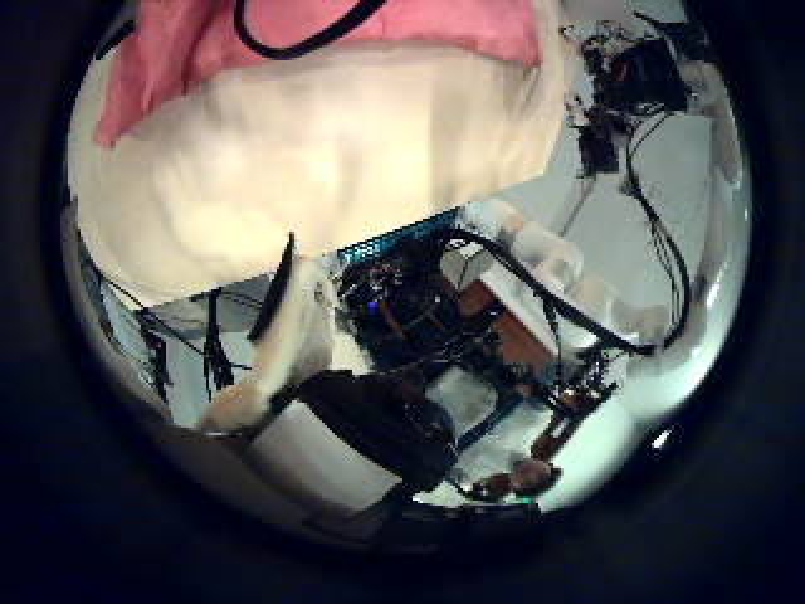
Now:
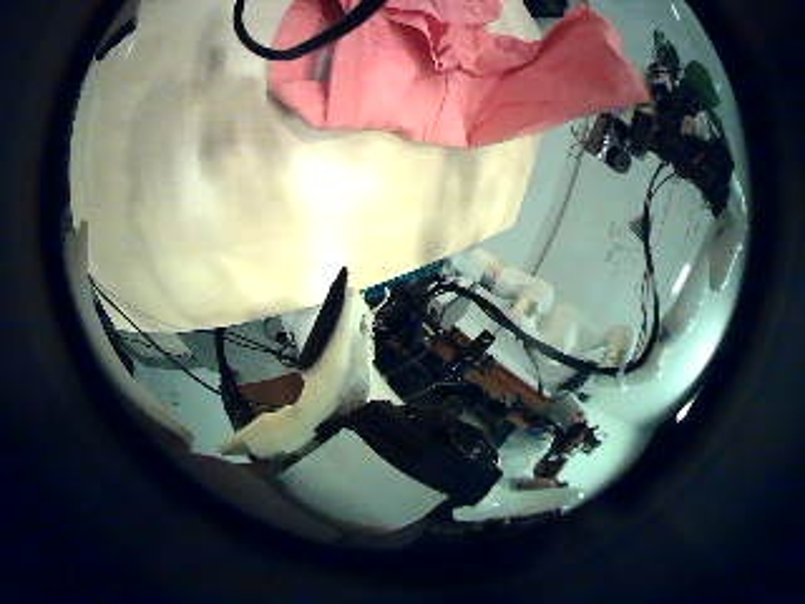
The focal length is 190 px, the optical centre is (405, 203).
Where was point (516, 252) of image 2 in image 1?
[543, 209]
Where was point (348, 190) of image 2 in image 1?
[298, 129]
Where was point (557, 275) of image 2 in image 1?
[588, 235]
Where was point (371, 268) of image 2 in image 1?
[353, 220]
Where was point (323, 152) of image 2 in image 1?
[258, 91]
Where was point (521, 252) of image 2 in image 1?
[549, 210]
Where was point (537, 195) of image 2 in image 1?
[571, 142]
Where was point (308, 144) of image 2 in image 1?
[240, 87]
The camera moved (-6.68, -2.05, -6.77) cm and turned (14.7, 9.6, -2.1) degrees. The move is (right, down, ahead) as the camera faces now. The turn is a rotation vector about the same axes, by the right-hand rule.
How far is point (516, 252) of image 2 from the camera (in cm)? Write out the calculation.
Match in image 1: (543, 209)
Lens distortion: too large to triangulate
Depth by eye ≈ 118.3 cm
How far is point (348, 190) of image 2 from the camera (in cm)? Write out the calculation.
Match in image 1: (298, 129)
Lens distortion: too large to triangulate
Depth by eye ≈ 23.8 cm
